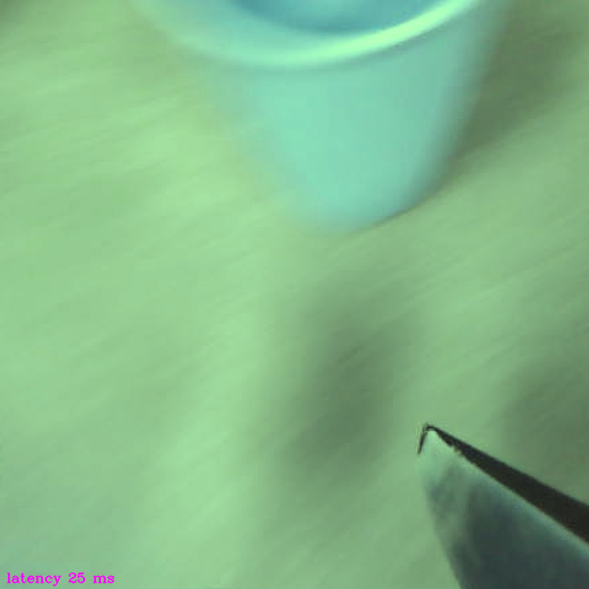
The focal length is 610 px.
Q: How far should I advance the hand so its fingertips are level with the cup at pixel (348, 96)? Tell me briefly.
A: About 5.2 cm.
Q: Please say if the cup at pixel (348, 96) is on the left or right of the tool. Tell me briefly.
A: Going by the photo, right.
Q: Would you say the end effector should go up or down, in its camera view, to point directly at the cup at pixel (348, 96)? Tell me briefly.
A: Move the hand up.
